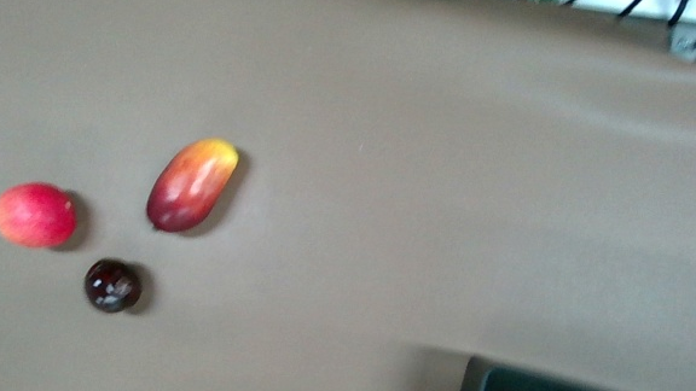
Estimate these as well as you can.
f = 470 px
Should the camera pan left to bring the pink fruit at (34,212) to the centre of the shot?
yes
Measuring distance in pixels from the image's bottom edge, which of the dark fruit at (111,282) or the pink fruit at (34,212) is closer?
the dark fruit
